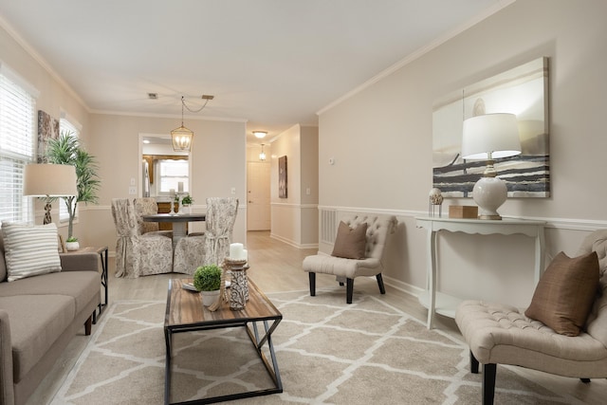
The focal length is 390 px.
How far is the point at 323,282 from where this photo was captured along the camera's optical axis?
479cm

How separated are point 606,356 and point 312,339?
1.73 metres

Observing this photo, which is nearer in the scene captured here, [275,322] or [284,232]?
[275,322]

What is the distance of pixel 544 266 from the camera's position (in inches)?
105

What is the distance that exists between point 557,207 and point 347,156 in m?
3.39

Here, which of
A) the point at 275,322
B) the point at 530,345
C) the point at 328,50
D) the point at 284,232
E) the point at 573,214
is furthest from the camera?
the point at 284,232

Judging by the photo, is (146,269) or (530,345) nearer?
(530,345)

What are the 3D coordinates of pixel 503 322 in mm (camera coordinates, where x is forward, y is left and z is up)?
(2002, -1023, -617)

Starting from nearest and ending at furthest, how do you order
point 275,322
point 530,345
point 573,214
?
point 530,345
point 275,322
point 573,214

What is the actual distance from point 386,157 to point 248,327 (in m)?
2.66

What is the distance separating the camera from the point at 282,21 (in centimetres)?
334

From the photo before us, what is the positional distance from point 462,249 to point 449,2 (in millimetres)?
2051

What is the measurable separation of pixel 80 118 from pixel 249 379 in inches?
216

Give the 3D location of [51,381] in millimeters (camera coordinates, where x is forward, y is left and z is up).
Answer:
(2180, 1405, -1000)

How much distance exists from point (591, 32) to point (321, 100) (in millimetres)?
3933

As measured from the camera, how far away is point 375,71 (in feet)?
15.4

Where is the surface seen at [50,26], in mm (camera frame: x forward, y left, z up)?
(3422, 2213, 1545)

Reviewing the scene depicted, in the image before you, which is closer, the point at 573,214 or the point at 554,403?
the point at 554,403

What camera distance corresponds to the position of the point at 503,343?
5.91ft

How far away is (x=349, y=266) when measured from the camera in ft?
12.5

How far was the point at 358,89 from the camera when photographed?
5.34 m

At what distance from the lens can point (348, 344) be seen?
2754 mm

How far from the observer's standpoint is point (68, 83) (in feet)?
17.0
